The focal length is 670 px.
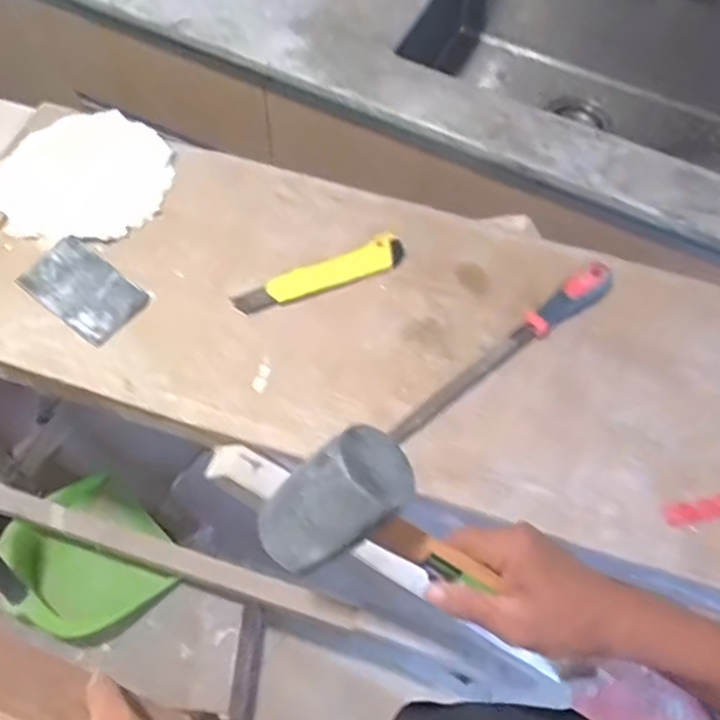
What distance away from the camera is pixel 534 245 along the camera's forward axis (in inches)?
28.74

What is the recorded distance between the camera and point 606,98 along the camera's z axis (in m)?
1.330

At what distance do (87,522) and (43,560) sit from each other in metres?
0.139

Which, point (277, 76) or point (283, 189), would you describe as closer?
point (283, 189)

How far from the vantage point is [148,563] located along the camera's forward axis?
3.748 ft

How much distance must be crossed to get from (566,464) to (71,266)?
1.690ft

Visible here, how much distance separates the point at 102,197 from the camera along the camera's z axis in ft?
2.346

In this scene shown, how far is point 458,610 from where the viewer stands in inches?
17.54

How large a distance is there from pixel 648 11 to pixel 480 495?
40.67 inches

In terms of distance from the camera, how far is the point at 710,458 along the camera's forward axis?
2.008 ft

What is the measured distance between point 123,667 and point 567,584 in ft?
3.253

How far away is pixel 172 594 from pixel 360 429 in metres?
0.962

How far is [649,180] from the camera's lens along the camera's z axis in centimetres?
82.4

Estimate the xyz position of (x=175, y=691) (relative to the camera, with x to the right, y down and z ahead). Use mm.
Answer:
(-324, 580, 1183)

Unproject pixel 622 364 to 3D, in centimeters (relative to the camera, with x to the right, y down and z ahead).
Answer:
(25.5, 0.5, 65.4)

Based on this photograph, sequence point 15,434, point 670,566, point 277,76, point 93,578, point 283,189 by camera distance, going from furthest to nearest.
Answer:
point 15,434 → point 93,578 → point 277,76 → point 283,189 → point 670,566

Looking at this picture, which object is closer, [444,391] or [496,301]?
[444,391]

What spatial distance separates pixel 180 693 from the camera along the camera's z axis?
118.2cm

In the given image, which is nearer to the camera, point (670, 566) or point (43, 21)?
point (670, 566)

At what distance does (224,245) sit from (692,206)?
542 millimetres

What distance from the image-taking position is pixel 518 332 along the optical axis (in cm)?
65.5

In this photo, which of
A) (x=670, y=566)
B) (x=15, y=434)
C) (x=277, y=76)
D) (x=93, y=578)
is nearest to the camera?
(x=670, y=566)

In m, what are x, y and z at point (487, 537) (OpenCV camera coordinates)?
(0.084, 0.118, 0.448)
